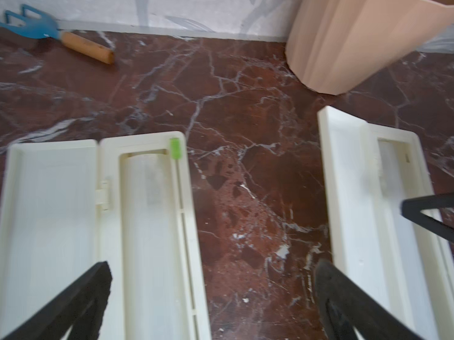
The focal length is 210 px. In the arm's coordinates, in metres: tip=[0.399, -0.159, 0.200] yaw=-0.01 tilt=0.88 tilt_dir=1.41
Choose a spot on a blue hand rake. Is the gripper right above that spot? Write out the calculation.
Blue hand rake: at (46, 31)
Going straight down, the gripper lands at: (190, 259)
Offset right in the picture ≈ -0.237 m
Offset up in the picture ≈ 0.309 m
Picture right, in the arm's axes = (cos(yaw), sin(yaw)) = (cos(-0.01), sin(-0.01)) = (1.000, -0.010)
Picture up, in the arm's axes = (-sin(yaw), cos(yaw)) = (0.010, 1.000)
Move = offset right × picture right + offset up × picture up = -0.237 × (1.000, -0.010) + 0.309 × (0.010, 1.000) = (-0.234, 0.311) m
New position = tip + move = (0.399, -0.159) + (-0.234, 0.311) = (0.165, 0.152) m
Distance to move = √((-0.234)² + 0.311²) = 0.389 m
Lined up (within 0.02 m)? 0.389 ≥ 0.02, so no
